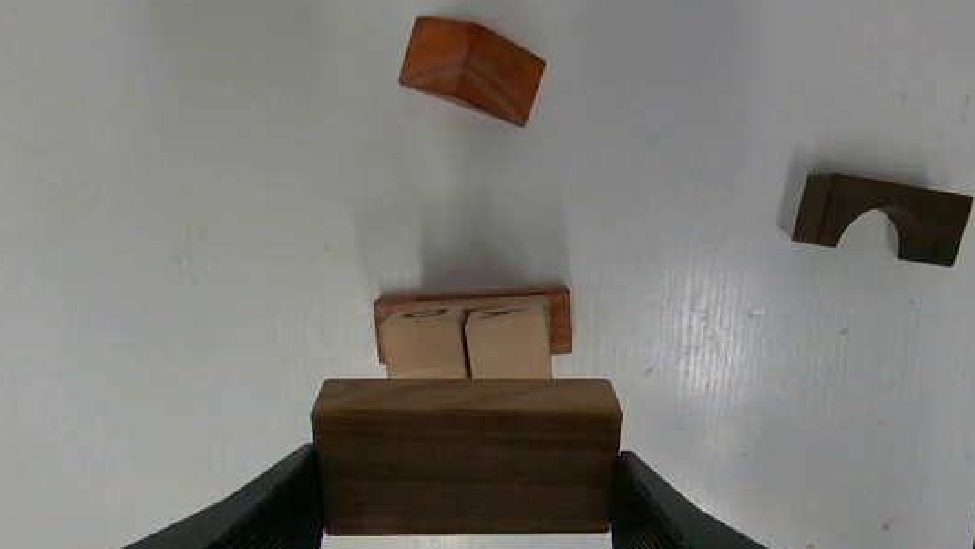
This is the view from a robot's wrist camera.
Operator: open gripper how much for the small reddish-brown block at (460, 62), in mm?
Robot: 31 millimetres
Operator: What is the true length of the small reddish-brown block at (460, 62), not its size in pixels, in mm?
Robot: 57 millimetres
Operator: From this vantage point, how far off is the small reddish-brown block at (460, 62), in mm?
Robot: 286 millimetres
